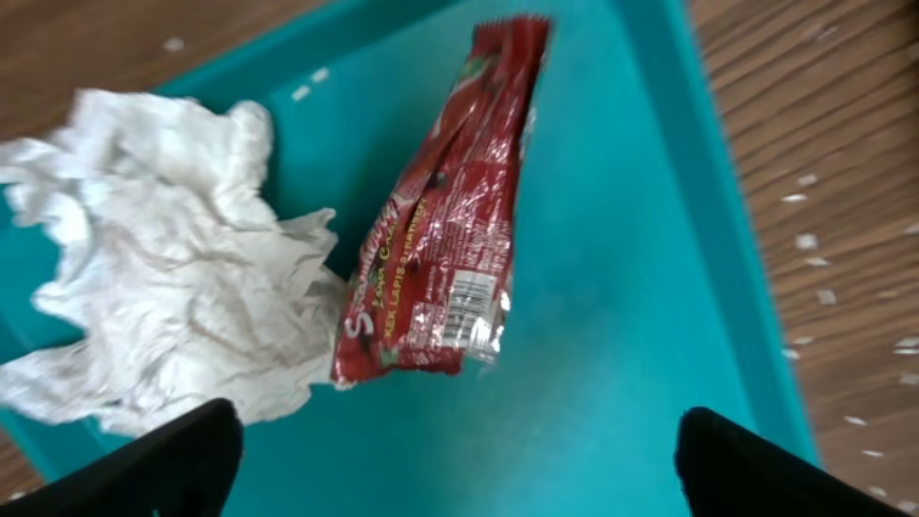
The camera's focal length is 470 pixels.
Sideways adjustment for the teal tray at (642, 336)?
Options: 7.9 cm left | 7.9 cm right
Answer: 7.9 cm right
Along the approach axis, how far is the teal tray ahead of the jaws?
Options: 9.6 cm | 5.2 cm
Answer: 9.6 cm
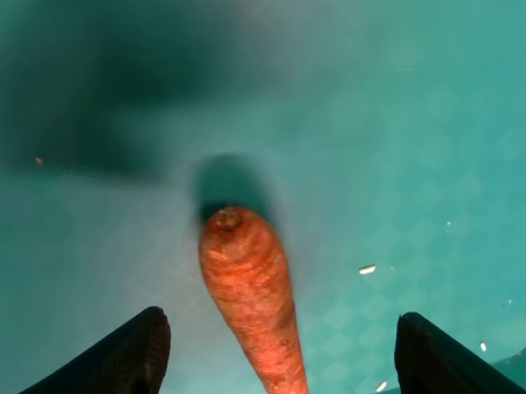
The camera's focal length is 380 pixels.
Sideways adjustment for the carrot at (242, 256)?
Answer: 1.1 cm left
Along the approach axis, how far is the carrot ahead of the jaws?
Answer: 2.1 cm
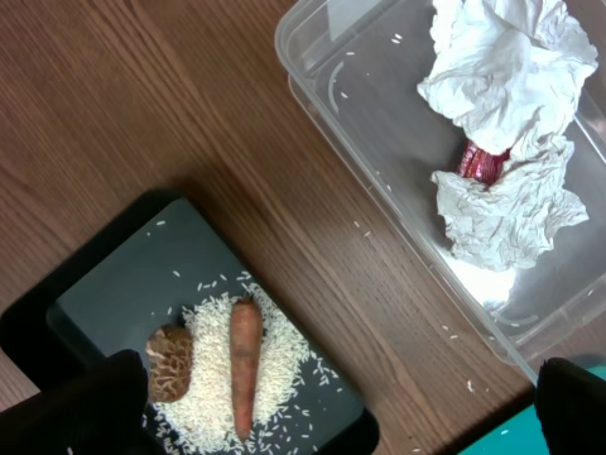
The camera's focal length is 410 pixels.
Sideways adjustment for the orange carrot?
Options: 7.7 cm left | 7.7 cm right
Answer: 7.7 cm left
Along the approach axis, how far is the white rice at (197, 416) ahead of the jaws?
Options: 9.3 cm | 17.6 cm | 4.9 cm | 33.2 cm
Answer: 17.6 cm
